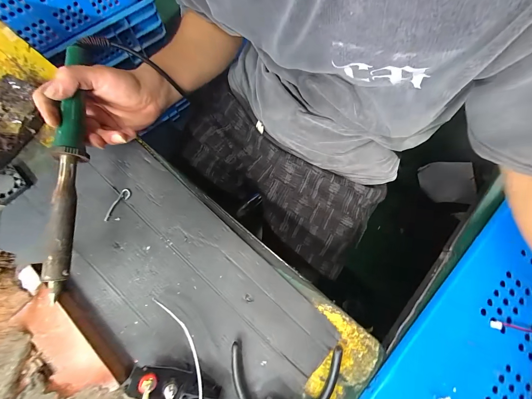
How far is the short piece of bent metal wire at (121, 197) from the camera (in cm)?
30.3
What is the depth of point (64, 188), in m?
0.229
